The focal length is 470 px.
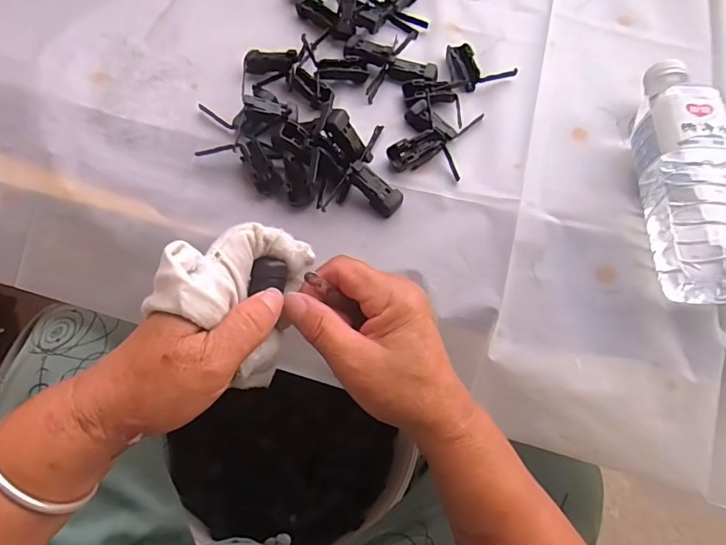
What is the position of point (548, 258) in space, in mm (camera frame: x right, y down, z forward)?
(145, -11, 363)

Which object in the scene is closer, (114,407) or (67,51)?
(114,407)

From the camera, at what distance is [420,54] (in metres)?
0.443

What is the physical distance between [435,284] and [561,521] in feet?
0.546

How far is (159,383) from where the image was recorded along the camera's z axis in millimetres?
214

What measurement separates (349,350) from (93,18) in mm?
408

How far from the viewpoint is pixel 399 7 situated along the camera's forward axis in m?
0.458

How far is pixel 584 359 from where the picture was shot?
33.2cm

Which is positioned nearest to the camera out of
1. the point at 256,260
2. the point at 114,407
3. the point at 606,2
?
the point at 114,407

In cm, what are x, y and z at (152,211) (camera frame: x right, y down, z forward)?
(-16.3, -4.7, 36.0)

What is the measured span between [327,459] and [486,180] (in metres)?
0.346

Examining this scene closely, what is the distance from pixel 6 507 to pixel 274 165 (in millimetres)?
264

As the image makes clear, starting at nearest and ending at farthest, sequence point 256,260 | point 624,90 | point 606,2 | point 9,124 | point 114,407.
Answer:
point 114,407 < point 256,260 < point 9,124 < point 624,90 < point 606,2

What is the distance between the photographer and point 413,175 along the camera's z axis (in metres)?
0.391

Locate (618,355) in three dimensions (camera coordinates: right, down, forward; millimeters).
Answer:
(181, 59, 331)

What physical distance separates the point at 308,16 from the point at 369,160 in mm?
181

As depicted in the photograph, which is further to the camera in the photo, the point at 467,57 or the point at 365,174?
the point at 467,57

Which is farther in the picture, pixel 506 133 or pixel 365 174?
pixel 506 133

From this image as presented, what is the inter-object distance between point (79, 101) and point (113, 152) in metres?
0.061

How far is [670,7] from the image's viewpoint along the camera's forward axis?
488 mm

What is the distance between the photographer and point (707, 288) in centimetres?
33.9

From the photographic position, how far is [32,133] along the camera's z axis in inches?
14.65

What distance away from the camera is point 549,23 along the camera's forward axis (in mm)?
460
